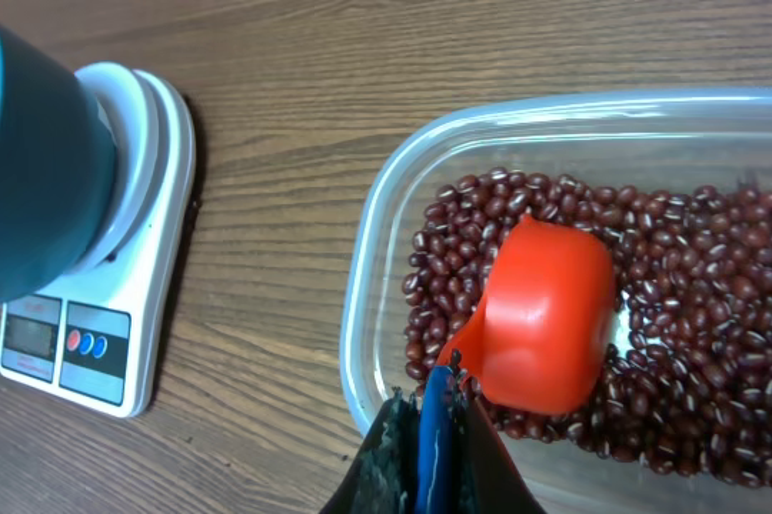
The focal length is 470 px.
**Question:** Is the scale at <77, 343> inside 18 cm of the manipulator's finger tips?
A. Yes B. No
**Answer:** B. No

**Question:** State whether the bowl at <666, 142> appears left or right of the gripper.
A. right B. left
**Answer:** A. right

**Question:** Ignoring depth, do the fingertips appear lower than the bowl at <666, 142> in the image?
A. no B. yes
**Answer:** B. yes

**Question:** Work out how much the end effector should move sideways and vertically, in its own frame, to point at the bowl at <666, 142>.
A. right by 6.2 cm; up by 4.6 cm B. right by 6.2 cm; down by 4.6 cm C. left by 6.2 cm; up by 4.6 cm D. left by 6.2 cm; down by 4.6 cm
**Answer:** A. right by 6.2 cm; up by 4.6 cm

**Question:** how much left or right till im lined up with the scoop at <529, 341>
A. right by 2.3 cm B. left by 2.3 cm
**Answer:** A. right by 2.3 cm

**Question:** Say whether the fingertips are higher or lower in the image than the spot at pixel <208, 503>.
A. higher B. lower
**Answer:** A. higher

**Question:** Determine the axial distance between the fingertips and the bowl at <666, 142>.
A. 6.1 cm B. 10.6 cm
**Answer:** A. 6.1 cm

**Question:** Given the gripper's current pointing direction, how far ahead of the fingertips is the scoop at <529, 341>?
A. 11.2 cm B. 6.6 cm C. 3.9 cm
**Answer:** C. 3.9 cm

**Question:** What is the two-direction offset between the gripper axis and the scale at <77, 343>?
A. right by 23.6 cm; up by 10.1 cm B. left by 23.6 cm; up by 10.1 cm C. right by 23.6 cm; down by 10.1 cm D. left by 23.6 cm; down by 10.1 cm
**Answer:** D. left by 23.6 cm; down by 10.1 cm

